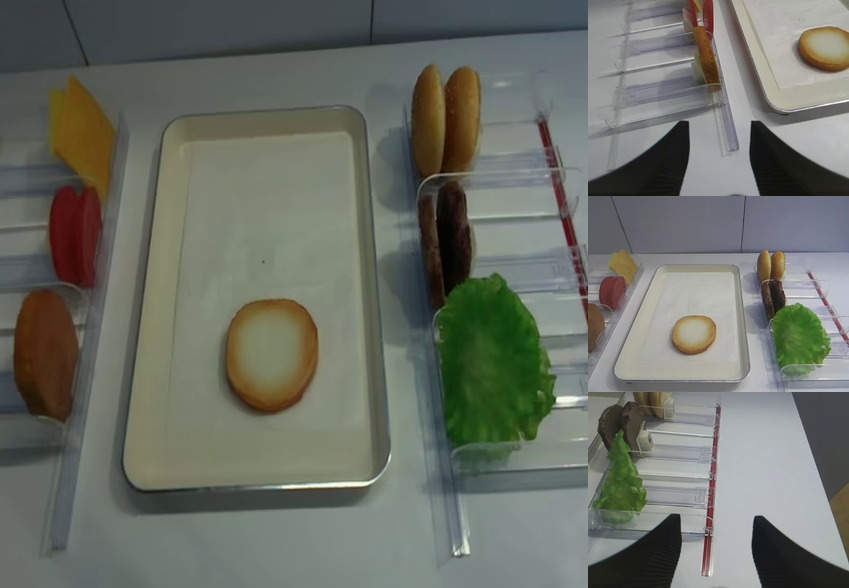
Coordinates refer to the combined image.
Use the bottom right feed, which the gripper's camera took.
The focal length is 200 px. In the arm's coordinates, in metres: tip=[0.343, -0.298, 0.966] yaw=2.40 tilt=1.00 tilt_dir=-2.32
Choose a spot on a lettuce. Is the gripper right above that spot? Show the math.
Lettuce: at (620, 484)
Going straight down, the gripper lands at: (717, 579)
Offset right in the image ≈ -0.130 m
Offset up in the image ≈ 0.103 m
Image right, in the arm's axes = (cos(yaw), sin(yaw)) = (cos(2.40), sin(2.40)) = (-0.737, 0.675)
Image up, in the arm's axes = (-sin(yaw), cos(yaw)) = (-0.675, -0.737)
Move = offset right · image right + offset up · image up = -0.130 · (-0.737, 0.675) + 0.103 · (-0.675, -0.737) = (0.026, -0.164) m
Target = tip + move = (0.343, -0.298) + (0.026, -0.164) = (0.369, -0.462) m
Distance to move = √(0.026² + (-0.164)²) = 0.166 m
Lined up (within 0.02 m)? 0.166 ≥ 0.02, so no
